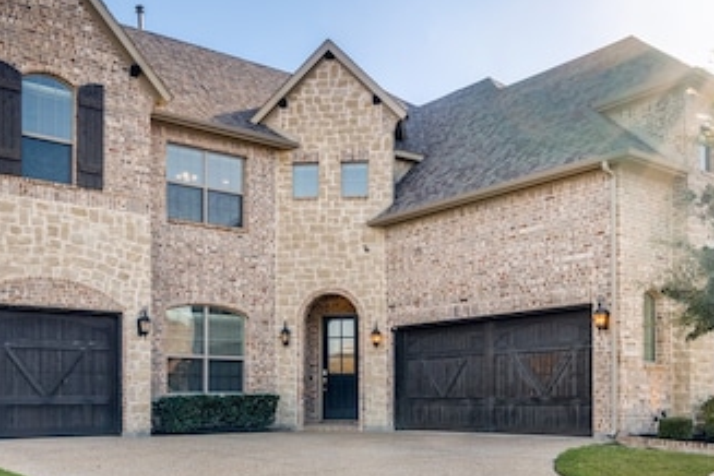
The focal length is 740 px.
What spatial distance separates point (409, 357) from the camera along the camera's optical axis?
16598 millimetres

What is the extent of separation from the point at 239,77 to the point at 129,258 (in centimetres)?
682

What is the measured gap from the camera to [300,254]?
17.0m

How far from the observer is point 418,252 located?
54.2 feet

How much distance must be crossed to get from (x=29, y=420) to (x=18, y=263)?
2.74 metres

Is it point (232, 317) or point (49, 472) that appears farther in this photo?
point (232, 317)

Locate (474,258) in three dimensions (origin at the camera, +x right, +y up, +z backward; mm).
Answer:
(2414, -452, -15395)

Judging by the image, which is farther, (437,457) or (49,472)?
(437,457)

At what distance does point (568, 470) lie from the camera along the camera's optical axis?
902cm

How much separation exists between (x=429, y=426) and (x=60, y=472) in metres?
9.15

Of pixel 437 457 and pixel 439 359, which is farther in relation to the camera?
pixel 439 359

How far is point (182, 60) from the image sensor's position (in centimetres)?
1830

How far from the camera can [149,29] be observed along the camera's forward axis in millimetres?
19655

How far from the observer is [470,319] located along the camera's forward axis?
50.1 ft

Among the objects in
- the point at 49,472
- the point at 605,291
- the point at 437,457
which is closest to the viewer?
the point at 49,472

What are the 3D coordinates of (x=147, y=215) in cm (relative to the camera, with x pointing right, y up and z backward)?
(-409, 43, -1446)

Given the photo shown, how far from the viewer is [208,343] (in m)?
15.6

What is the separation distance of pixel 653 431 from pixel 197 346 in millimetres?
9036

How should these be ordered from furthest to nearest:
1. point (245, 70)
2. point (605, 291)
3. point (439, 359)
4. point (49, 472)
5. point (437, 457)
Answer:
point (245, 70), point (439, 359), point (605, 291), point (437, 457), point (49, 472)

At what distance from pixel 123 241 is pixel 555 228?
817cm

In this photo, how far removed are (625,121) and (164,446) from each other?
35.6ft

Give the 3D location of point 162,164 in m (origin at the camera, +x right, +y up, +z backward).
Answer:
(-4.04, 1.49, -15.50)

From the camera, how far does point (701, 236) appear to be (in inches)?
588
